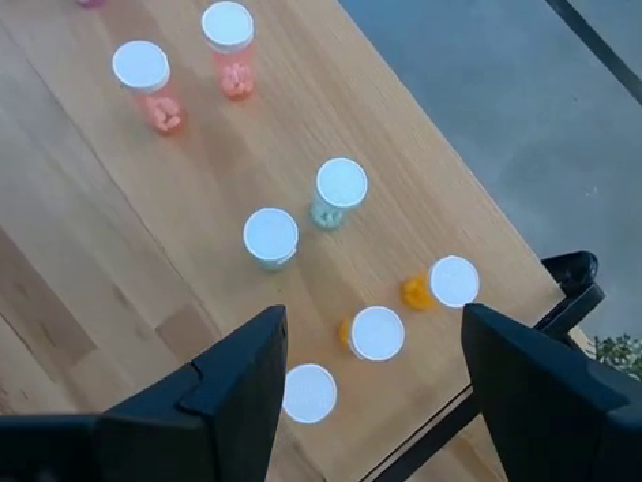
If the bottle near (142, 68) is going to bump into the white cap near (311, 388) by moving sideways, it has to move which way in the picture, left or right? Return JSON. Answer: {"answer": "right"}
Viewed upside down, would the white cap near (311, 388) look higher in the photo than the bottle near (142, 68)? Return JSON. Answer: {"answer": "yes"}
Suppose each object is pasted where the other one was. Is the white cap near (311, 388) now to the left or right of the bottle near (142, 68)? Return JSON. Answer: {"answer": "left"}
